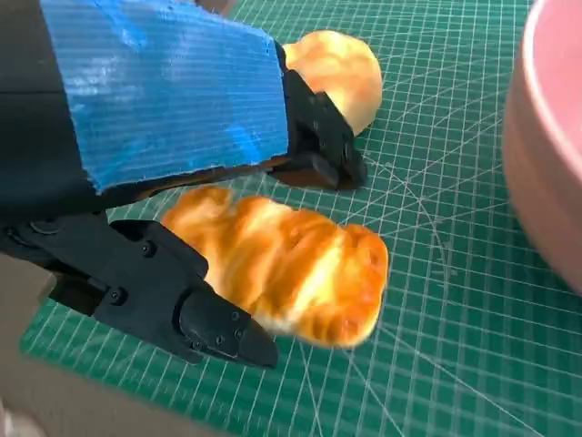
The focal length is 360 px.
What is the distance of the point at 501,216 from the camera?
0.637 ft

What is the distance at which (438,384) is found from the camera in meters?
0.157

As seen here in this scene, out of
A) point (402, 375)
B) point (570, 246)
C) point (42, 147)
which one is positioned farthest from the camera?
point (402, 375)

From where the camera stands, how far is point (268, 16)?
31.4 cm

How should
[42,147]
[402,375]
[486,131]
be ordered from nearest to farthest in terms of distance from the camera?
1. [42,147]
2. [402,375]
3. [486,131]

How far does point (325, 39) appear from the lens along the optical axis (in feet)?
0.708

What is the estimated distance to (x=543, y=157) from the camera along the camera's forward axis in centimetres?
11.1

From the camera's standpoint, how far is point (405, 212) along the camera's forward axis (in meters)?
0.202

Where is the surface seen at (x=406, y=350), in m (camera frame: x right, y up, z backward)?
(0.054, -0.060, -0.166)

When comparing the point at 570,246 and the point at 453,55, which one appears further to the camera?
the point at 453,55

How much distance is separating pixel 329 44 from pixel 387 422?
8.00 inches

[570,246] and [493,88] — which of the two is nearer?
[570,246]

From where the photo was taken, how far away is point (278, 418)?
0.518 ft

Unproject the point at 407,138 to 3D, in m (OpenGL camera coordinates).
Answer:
(0.076, 0.053, -0.228)

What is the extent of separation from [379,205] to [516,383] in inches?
4.19

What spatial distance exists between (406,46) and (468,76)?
5.4 centimetres

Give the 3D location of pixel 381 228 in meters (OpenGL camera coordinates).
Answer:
(0.051, -0.004, -0.199)

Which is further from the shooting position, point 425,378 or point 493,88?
point 493,88

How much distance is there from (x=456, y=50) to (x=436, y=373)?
0.754 feet

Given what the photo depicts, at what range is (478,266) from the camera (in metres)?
0.182

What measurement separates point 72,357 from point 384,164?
20.5 cm

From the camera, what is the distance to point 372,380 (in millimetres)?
161

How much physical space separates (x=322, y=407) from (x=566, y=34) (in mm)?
194
